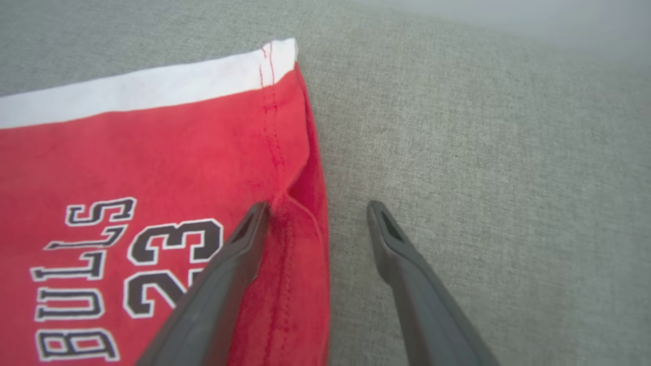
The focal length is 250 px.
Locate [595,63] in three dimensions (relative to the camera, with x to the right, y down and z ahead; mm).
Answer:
(142, -73, 123)

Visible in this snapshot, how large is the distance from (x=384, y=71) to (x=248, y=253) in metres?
0.107

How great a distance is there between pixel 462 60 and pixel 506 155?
55 mm

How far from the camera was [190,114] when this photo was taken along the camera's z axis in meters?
0.122

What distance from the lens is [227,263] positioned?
76mm

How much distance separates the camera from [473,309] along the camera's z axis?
88 millimetres

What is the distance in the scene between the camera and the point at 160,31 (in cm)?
13.7

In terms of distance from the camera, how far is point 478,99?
0.118m

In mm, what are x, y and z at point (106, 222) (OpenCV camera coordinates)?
(-94, 9, 104)

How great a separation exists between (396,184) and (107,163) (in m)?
0.133

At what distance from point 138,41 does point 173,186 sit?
0.095 metres

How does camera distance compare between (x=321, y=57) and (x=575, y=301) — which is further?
(x=321, y=57)

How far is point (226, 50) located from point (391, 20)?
0.092m

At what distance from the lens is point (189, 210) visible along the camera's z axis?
0.106 meters

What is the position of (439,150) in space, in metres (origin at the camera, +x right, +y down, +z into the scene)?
(0.050, -0.023, 0.111)

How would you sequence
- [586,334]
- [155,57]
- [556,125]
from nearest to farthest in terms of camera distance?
1. [586,334]
2. [556,125]
3. [155,57]

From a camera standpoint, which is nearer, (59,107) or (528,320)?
(528,320)

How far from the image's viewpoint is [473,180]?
10.5cm

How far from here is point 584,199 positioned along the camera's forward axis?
3.91 inches

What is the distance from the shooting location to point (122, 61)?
0.131m

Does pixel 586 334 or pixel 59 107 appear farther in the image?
pixel 59 107

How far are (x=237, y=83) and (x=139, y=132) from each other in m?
0.054

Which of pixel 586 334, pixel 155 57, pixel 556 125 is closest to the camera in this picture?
pixel 586 334
